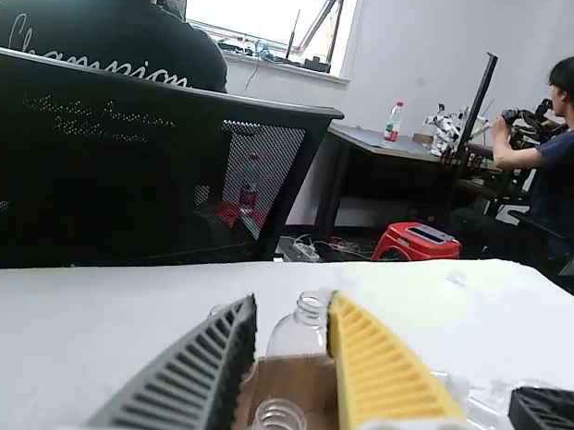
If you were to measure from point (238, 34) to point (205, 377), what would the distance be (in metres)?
2.396

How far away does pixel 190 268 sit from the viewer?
1.641 ft

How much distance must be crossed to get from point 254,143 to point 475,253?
1497 millimetres

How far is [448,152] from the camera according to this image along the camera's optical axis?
205.3cm

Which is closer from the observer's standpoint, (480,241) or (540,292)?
(540,292)

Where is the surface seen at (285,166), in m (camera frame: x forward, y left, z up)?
(0.684, 0.003, 0.080)

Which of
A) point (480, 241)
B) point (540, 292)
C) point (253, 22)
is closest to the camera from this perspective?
point (540, 292)

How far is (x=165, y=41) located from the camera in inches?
27.62

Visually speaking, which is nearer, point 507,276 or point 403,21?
point 507,276

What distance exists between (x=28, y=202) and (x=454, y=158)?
1.884 m

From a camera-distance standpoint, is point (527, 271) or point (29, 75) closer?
point (29, 75)

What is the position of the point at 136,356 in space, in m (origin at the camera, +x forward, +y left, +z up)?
(0.352, 0.127, -0.119)

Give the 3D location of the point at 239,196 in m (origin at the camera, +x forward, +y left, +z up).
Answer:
(0.694, 0.079, 0.032)

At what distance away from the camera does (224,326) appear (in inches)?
4.27

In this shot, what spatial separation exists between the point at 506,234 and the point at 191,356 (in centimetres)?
181.2

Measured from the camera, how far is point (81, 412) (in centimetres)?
28.9

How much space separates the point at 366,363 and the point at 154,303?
14.53 inches

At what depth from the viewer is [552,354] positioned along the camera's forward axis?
446mm

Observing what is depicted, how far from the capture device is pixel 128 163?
60.1 cm

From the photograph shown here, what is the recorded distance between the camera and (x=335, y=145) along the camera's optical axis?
8.424 feet

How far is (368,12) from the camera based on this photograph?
224.3 centimetres

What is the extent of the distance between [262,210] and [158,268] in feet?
0.900

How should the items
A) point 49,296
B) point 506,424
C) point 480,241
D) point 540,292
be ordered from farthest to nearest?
point 480,241 > point 540,292 > point 49,296 > point 506,424
